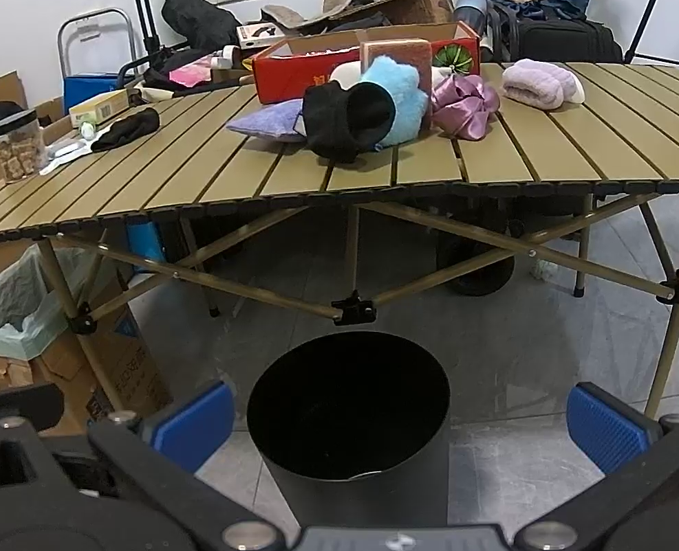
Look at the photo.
The surface at (600, 274) and the surface at (453, 459) are 39.2 centimeters apart.
The surface at (471, 488) appears at a camera distance of 70.1 centimeters.
From the viewpoint of this photo, the surface at (600, 274) is 51.7 centimeters away.
Between the surface at (144, 203) and the surface at (25, 99), the more distant from the lens is the surface at (25, 99).
The estimated depth of the surface at (453, 459) from the camera is 75.2 centimeters.
With the surface at (606, 455) set to zero depth, the surface at (389, 235) sits at 127.2 centimeters.
